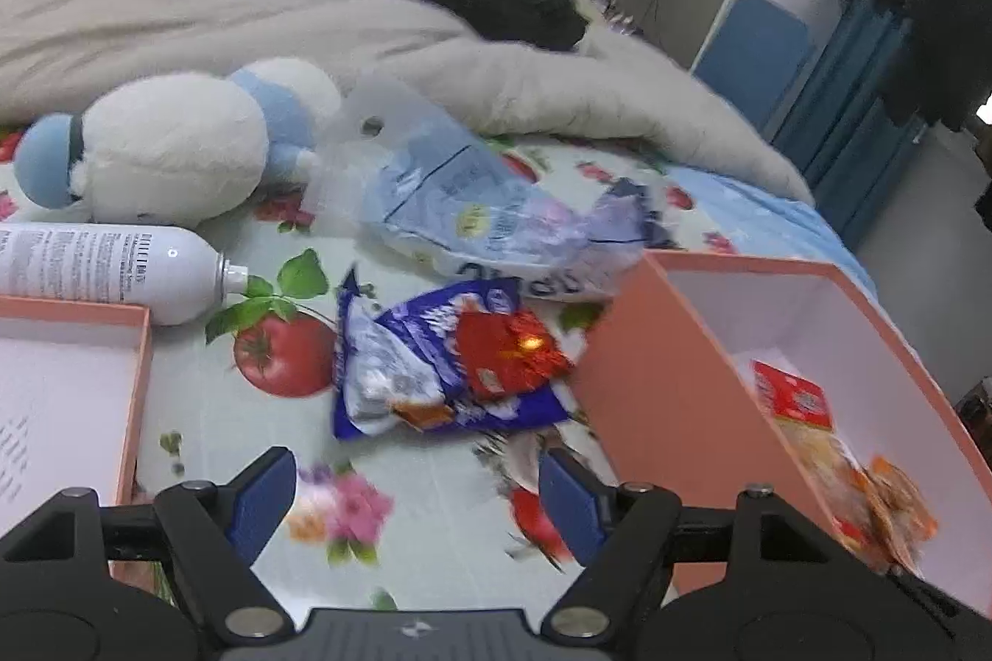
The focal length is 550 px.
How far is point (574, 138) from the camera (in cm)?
70.7
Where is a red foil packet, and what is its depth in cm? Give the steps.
Position in the image: (512, 355)
Endpoints: (498, 312), (525, 392)
Span in the image = √((525 − 498)² + (392 − 312)²) = 84 px
True span ≈ 5.6 cm
Distance = focal length × true span ÷ span in the image = 550 × 5.6 ÷ 84 = 36.7 cm
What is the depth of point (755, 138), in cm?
81.7
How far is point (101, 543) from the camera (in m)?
0.07
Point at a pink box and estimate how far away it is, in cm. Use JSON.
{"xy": [663, 381], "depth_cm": 29.6}
